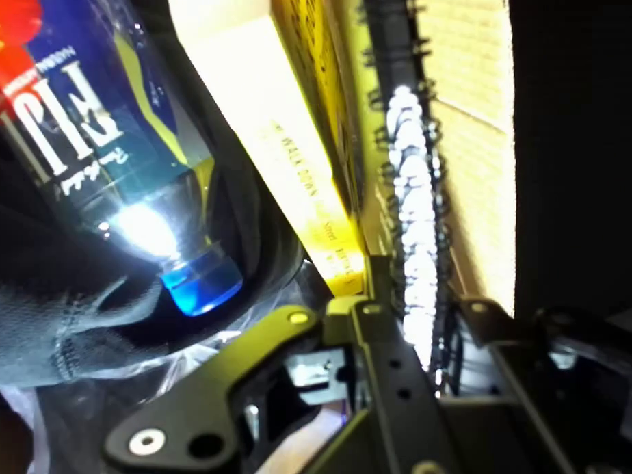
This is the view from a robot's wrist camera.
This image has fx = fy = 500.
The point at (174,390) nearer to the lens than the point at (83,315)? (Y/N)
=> Y
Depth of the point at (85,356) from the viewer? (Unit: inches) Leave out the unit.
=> 8.0
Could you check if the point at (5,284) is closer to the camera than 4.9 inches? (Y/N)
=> N
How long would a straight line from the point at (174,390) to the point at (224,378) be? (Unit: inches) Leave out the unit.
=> 0.4
